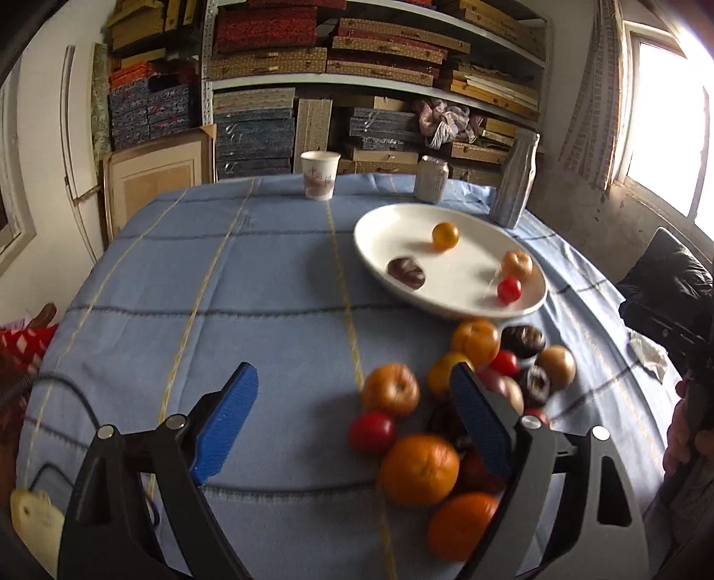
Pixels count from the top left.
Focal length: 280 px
Looking through the camera, the spot at pixel <193, 310> is about 0.248 meters away.
The straight-line distance between the spot at pixel <261, 395> and the spot at pixel <193, 310> is 0.126 meters.
Seen from the camera, the spot at pixel <261, 395> lies at a depth of 0.191 meters.
Out of the spot at pixel <233, 220> and the spot at pixel <155, 165>, the one further from the camera is the spot at pixel <155, 165>.
Measured from the camera, the spot at pixel <379, 364> is 0.224 meters away.
The z-distance from the camera to the spot at pixel <376, 188> is 0.571 meters.
